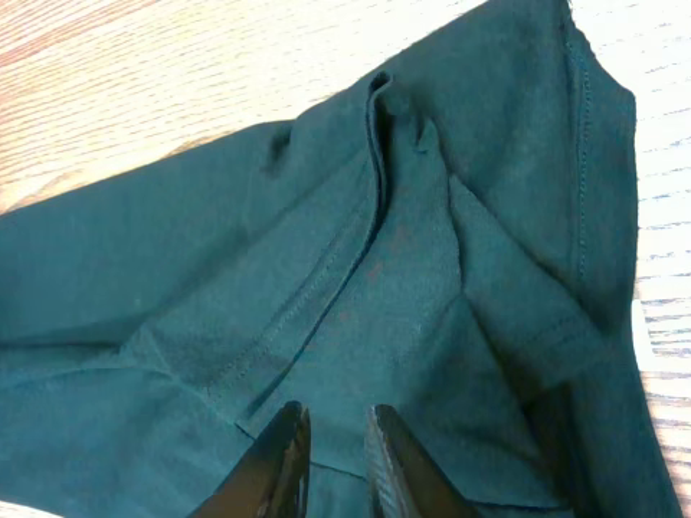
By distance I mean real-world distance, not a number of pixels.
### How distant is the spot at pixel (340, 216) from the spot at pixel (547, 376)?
Around 0.105 m

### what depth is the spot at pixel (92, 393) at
Around 0.267 m

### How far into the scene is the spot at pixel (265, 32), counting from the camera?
Around 0.232 m

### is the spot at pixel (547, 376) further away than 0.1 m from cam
Yes

